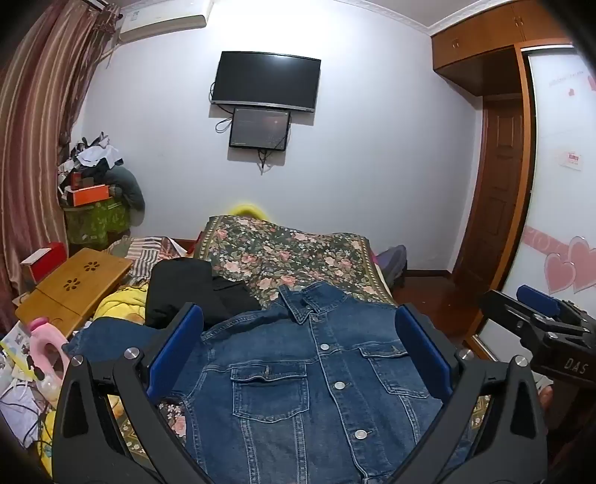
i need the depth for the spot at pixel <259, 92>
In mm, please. 1307
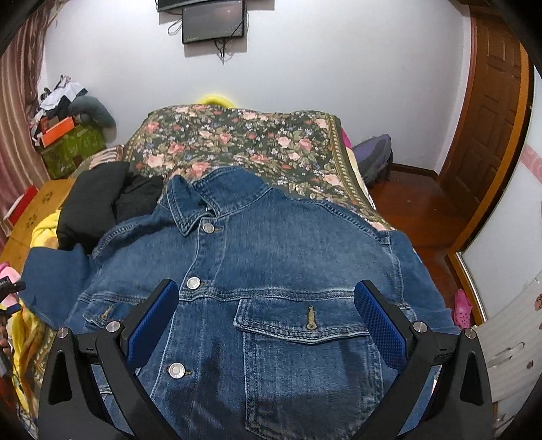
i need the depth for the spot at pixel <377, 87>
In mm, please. 1112
